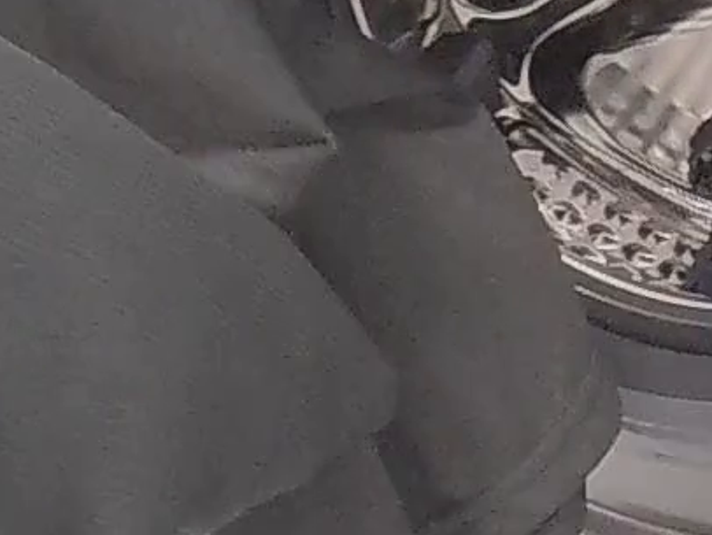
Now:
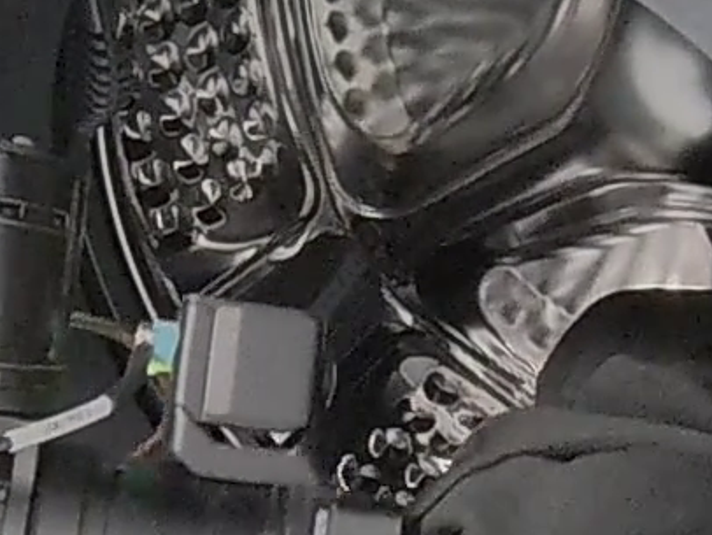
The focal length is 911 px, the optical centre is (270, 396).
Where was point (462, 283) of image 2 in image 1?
[570, 73]
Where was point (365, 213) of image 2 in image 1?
[480, 15]
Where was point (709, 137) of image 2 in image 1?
out of view
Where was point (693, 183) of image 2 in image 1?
out of view
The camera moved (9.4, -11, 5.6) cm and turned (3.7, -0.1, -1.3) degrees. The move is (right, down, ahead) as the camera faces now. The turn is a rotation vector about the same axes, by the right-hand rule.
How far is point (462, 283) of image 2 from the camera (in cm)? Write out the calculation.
Match in image 1: (570, 73)
Lens distortion: too large to triangulate
Depth by eye ~ 53.4 cm
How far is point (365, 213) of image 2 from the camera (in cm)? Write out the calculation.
Match in image 1: (480, 15)
Lens distortion: too large to triangulate
Depth by eye ~ 55.4 cm
